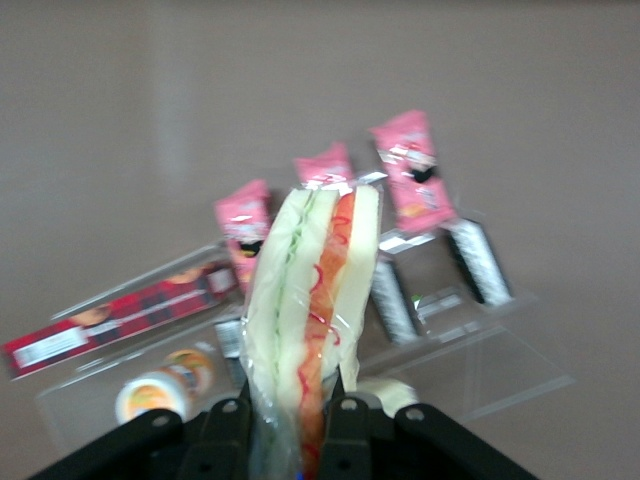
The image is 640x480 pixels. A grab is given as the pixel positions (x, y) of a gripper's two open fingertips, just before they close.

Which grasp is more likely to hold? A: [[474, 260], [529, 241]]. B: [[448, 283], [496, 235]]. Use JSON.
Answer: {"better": "B", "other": "finger_hits_object"}

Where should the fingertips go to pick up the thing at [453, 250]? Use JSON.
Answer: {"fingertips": [[444, 269], [497, 247]]}

